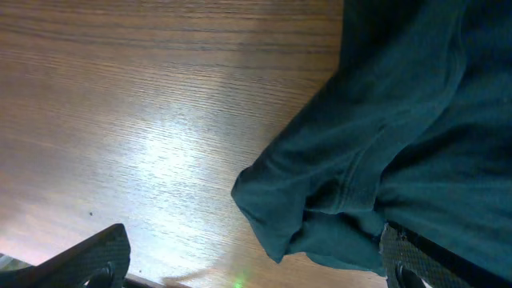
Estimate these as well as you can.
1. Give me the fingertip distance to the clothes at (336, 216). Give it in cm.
11.6
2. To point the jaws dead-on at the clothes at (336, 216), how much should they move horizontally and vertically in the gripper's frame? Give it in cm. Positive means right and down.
6.0, 6.1
